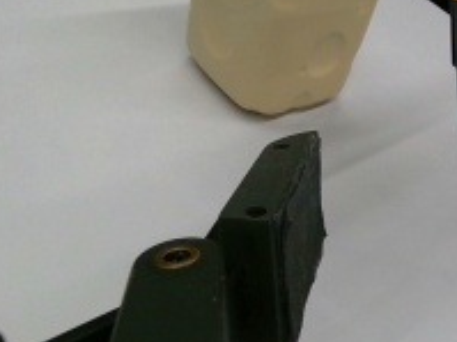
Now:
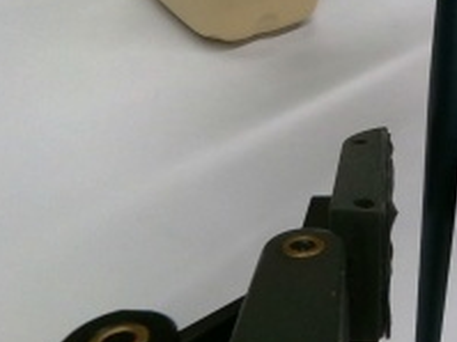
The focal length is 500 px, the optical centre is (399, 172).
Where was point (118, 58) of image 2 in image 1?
[168, 125]
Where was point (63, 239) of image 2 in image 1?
[120, 292]
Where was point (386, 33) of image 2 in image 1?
[403, 112]
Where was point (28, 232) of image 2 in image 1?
[90, 284]
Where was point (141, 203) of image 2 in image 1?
hidden
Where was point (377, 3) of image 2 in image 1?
[394, 83]
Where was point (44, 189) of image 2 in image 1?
[104, 244]
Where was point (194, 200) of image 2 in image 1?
hidden
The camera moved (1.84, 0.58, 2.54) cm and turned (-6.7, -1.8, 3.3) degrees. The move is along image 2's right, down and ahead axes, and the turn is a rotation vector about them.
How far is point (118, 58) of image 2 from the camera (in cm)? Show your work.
Same point in image 1: (168, 125)
Lens distortion: small
With the camera's turn undone = (168, 125) rotated by (6.7, 1.8, -3.3) degrees = (179, 79)
Parallax in x = 179 - 118 = 61 px
Pixels from centre = 179 - 399 = -220 px
Depth = (focal length · move right - pixels from centre · move ahead) / parallax = (500 · 1.84 - (-220) · 2.54) / 61 = (920 - (-558.8)) / 61 = 1478.8 / 61 = 24.2 cm
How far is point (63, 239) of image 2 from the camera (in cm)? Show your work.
Same point in image 1: (120, 292)
Lens distortion: too large to triangulate
Depth ≈ 17.2 cm
